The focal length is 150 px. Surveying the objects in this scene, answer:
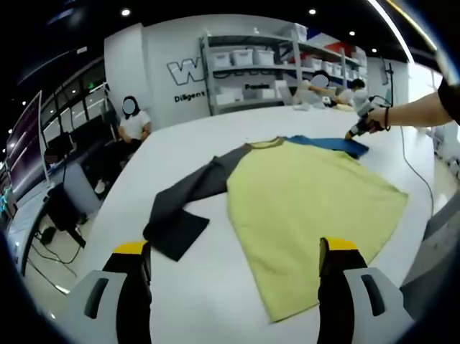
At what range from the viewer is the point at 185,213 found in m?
0.26

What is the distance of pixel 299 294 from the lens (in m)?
0.12

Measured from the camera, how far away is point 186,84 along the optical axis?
2219mm

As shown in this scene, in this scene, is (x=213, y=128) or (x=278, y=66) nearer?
(x=213, y=128)

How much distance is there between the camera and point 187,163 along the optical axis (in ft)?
1.42

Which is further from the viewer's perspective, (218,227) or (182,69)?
(182,69)

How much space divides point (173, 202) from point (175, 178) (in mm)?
115

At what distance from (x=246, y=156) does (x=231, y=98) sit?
76.86 inches

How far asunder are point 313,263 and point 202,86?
2.77 metres

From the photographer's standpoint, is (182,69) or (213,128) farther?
(182,69)

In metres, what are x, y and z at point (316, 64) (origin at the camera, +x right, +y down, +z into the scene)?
(1.638, -2.079, 2.091)

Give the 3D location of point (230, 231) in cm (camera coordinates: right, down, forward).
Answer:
(-0.3, 9.0, 21.9)

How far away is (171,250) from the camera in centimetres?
19.2

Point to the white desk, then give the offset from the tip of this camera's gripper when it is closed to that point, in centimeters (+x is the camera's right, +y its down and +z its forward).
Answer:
(215, 143), offset (-5.9, -15.0, 41.6)

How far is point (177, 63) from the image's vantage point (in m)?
1.98

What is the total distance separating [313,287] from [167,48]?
302.7 cm

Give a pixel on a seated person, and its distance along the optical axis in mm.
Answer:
[133,122], 1643 mm

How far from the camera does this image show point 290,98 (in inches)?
69.20

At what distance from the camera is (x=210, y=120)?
0.92 meters
